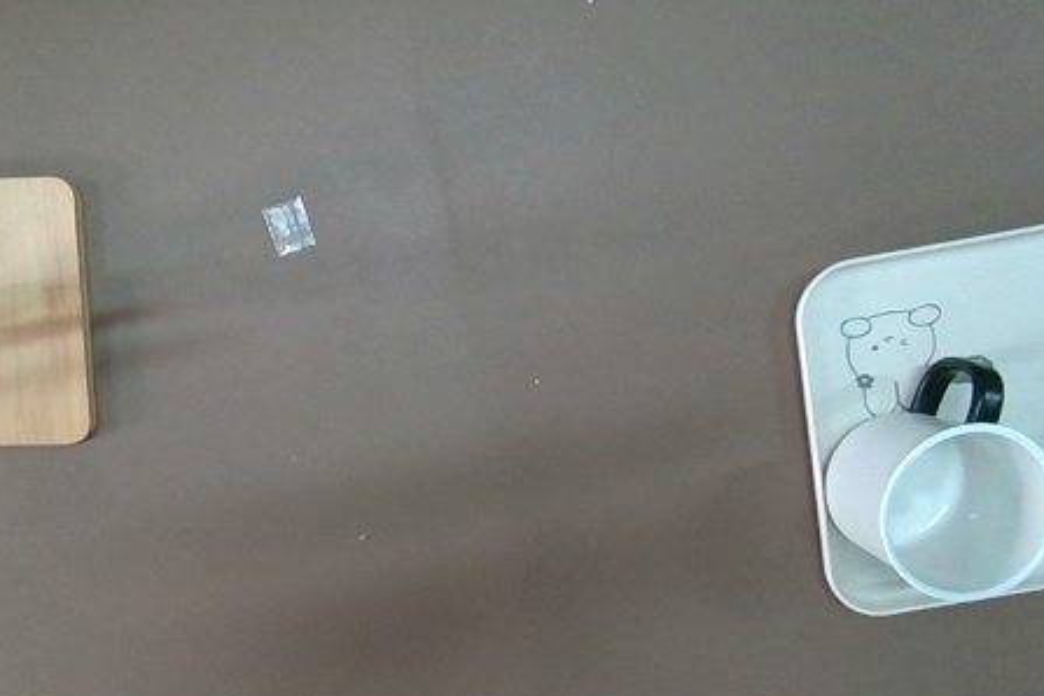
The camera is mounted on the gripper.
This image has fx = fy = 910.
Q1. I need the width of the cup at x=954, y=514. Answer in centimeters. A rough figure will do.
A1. 9cm

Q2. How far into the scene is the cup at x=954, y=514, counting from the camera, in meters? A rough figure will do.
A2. 0.55m

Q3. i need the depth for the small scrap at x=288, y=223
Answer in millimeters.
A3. 537mm

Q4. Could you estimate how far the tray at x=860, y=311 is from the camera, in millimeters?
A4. 535mm

